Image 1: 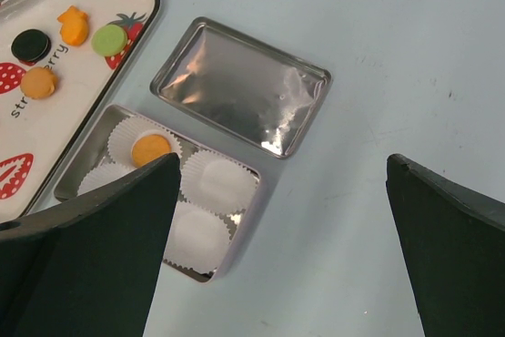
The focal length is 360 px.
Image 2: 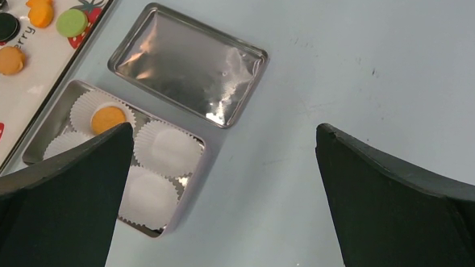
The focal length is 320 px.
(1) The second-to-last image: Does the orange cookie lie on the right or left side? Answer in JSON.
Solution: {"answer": "left"}
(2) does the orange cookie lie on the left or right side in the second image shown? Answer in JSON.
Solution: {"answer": "left"}
